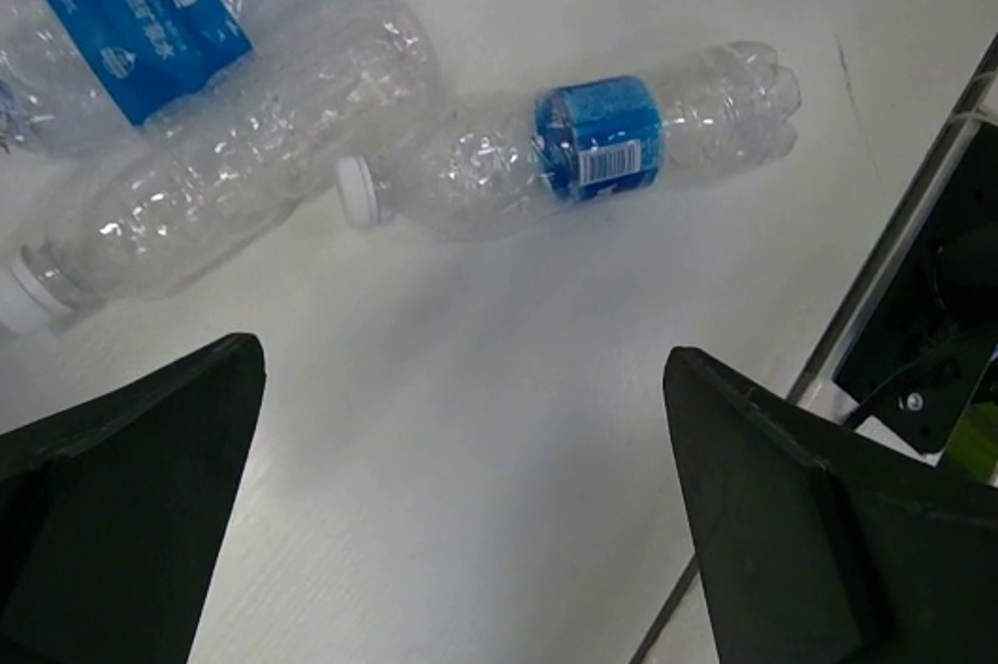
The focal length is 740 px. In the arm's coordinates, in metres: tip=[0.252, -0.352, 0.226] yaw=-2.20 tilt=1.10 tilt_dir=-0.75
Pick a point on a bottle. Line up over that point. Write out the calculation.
Bottle: at (72, 51)
Going straight down, the gripper lands at: (373, 397)
Offset right in the image ≈ -0.132 m
Offset up in the image ≈ 0.134 m
Image right, in the arm's axes = (cos(yaw), sin(yaw)) = (cos(-2.20), sin(-2.20)) = (-0.589, -0.808)
Image up, in the arm's axes = (-sin(yaw), cos(yaw)) = (0.808, -0.589)
Move = offset right × image right + offset up × image up = -0.132 × (-0.589, -0.808) + 0.134 × (0.808, -0.589) = (0.186, 0.028) m
Target = tip + move = (0.252, -0.352) + (0.186, 0.028) = (0.438, -0.324) m
Distance to move = √(0.186² + 0.028²) = 0.188 m
Lined up already (within 0.02 m)? 0.188 ≥ 0.02, so no
